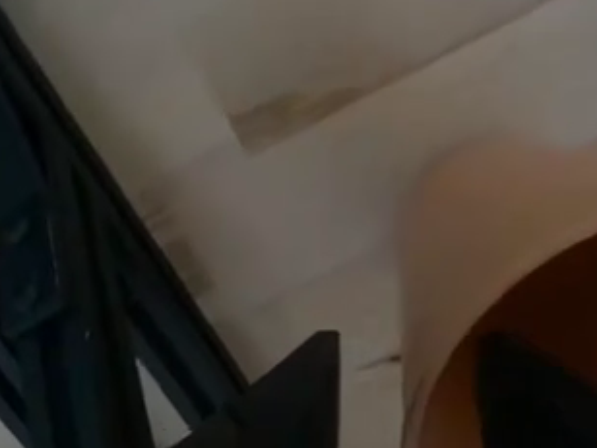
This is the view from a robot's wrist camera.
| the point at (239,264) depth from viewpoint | 8.8 in |
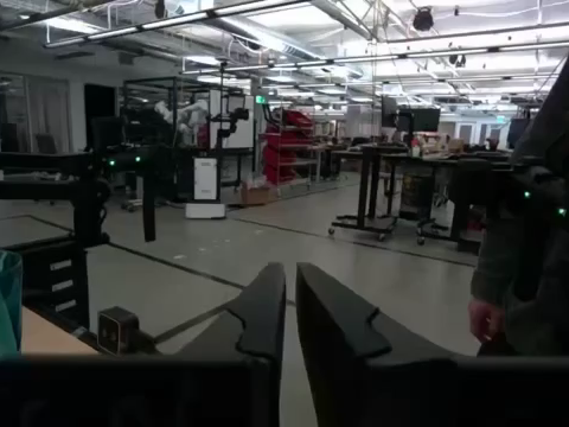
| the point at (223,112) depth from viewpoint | 159.3 in |
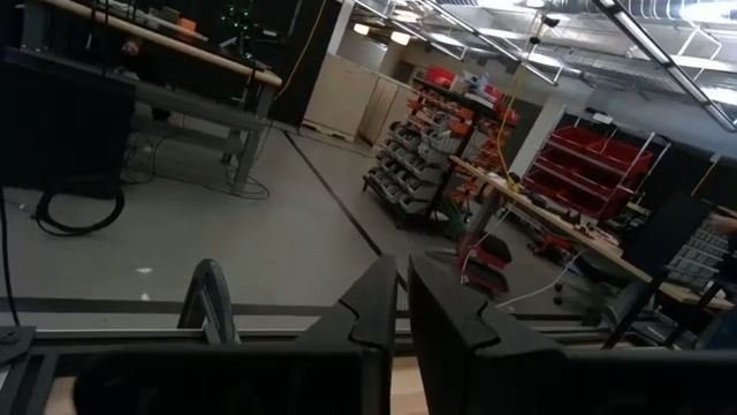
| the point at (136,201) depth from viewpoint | 80.1 in |
